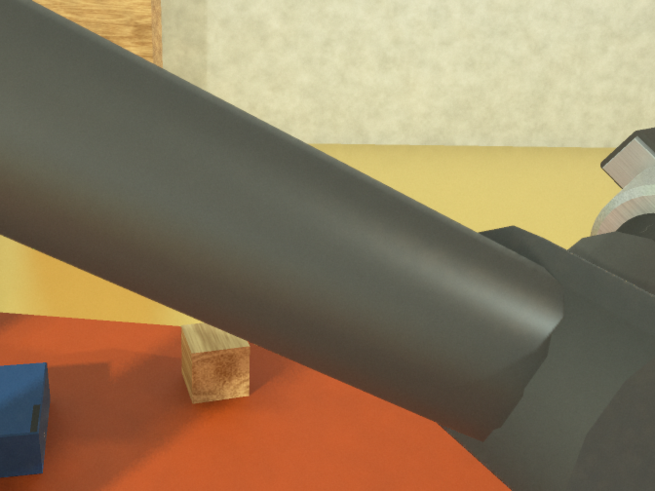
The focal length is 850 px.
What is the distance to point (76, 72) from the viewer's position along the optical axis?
213mm

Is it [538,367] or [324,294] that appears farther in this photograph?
[538,367]

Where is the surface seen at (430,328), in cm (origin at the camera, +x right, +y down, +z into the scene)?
(3.0, 2.4, 24.5)

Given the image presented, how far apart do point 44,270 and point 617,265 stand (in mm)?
2145

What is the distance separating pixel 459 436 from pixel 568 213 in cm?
270.3

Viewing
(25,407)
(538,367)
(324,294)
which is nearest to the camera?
(324,294)

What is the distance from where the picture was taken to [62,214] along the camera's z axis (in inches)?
8.53

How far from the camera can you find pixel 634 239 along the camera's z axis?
0.334 metres

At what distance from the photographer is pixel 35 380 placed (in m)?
0.483

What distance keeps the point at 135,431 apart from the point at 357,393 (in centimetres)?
13.9

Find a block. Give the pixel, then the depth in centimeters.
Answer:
(213, 363), 51.1 centimeters

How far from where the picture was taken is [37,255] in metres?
2.355

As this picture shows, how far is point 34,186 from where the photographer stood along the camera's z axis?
0.212 metres

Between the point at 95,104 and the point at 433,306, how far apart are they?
0.356 ft

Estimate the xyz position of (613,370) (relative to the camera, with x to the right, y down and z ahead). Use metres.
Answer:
(0.081, 0.035, 0.241)

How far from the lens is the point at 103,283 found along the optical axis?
2219 mm

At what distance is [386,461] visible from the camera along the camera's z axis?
0.476 m
